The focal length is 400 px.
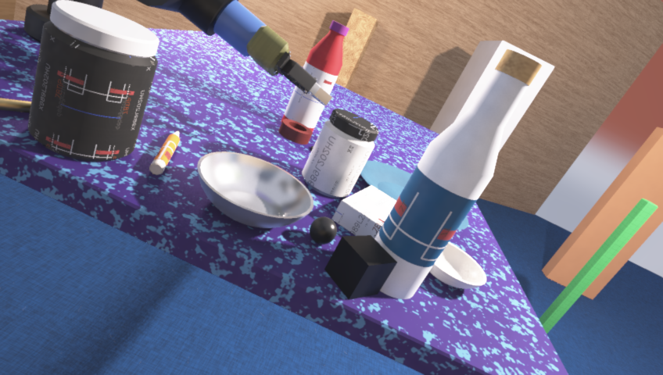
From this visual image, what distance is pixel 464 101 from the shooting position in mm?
2596

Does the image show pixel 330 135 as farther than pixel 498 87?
Yes

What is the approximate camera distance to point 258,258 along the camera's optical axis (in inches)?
13.13

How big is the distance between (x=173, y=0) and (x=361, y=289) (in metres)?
0.369

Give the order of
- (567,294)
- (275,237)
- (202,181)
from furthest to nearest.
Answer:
(567,294)
(275,237)
(202,181)

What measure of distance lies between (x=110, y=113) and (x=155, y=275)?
124.7 cm

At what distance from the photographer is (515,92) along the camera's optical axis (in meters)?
0.310

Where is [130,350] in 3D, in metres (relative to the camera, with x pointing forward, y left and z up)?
(1.145, 0.580, -0.470)

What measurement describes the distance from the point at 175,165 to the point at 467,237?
42.3 centimetres

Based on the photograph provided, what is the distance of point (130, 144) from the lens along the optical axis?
36.8 centimetres

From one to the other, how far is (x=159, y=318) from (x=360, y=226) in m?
1.093

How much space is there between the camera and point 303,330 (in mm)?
1512

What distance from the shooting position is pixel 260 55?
443 mm

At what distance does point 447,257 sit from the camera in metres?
0.483

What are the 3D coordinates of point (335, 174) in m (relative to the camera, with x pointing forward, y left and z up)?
(0.489, -0.005, 0.016)

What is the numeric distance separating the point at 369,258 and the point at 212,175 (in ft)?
0.573

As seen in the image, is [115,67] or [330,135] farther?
[330,135]

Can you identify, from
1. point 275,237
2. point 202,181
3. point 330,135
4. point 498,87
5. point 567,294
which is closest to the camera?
point 498,87

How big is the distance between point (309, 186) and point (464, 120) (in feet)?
0.769

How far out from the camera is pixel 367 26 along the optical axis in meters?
2.627

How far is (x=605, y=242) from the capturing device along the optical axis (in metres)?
1.775

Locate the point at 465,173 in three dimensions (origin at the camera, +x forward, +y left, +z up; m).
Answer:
(0.321, -0.108, 0.011)

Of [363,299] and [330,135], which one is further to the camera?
[330,135]
